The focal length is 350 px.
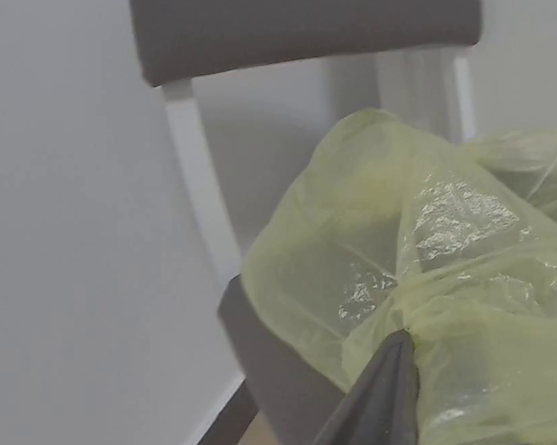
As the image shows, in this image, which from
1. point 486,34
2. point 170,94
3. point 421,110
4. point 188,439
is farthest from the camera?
point 188,439

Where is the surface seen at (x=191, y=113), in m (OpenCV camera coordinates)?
(-0.074, -0.085, 0.291)

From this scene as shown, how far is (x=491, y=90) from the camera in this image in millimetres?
399

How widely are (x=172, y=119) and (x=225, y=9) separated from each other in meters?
0.096

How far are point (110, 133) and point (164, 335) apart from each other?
281mm

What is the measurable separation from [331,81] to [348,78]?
4.8cm

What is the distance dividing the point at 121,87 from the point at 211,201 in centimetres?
22.6

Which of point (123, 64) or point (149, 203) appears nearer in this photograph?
point (123, 64)

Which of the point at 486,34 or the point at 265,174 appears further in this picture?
the point at 265,174

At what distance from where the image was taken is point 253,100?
600 mm

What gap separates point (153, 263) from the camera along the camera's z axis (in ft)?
1.664

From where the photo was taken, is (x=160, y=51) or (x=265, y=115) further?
(x=265, y=115)

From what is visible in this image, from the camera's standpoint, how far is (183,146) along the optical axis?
0.981ft

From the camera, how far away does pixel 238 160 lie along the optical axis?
608 millimetres

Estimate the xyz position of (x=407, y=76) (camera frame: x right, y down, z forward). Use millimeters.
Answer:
(176, -210, 455)

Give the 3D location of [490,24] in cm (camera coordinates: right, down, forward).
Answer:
(26.4, -26.1, 35.4)

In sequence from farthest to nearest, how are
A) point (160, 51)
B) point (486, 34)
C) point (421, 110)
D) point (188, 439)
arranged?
point (188, 439) → point (421, 110) → point (486, 34) → point (160, 51)

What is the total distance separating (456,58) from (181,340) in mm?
560

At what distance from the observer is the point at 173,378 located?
0.545 metres

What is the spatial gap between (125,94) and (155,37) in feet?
0.707

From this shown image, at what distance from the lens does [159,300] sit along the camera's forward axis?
519mm

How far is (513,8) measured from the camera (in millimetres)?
325

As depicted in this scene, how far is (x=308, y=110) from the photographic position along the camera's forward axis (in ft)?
2.327
